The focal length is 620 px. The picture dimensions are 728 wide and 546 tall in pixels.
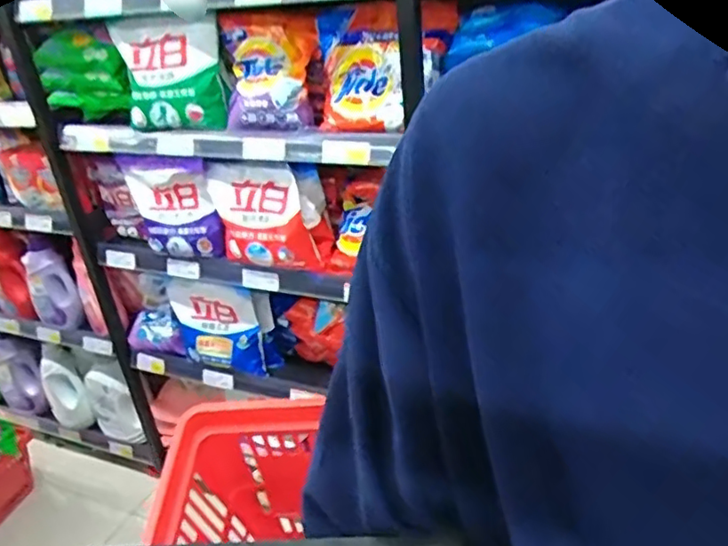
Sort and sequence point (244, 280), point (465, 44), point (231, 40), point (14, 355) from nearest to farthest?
point (465, 44) → point (231, 40) → point (244, 280) → point (14, 355)

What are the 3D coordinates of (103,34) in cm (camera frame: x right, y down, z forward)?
(-58.1, -53.3, 137.0)

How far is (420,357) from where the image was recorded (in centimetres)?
29.8

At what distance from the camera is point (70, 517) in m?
1.741

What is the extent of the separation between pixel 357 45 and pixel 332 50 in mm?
51

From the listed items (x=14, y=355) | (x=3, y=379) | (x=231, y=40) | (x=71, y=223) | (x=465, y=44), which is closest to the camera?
(x=465, y=44)

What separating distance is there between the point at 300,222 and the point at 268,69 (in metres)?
0.294

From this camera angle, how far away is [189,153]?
4.177ft

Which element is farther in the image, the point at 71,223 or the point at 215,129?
the point at 71,223

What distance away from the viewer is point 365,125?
43.58 inches

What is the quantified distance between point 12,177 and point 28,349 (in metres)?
0.579

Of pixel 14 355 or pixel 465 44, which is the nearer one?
pixel 465 44

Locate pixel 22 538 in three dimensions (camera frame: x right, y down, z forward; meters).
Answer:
(-0.942, 0.734, 1.682)

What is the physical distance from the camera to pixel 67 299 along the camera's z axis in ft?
5.480

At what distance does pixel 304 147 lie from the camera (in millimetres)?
1175

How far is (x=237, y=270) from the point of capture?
1.372 m

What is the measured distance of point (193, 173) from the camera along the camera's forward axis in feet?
4.290

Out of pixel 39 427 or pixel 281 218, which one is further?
pixel 39 427

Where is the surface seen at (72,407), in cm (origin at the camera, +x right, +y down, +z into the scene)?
(-91.5, 42.2, 191.8)

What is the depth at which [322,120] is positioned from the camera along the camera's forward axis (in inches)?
46.58

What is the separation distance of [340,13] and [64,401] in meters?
1.472

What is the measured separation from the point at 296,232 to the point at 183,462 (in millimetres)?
690

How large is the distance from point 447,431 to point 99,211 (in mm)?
1393
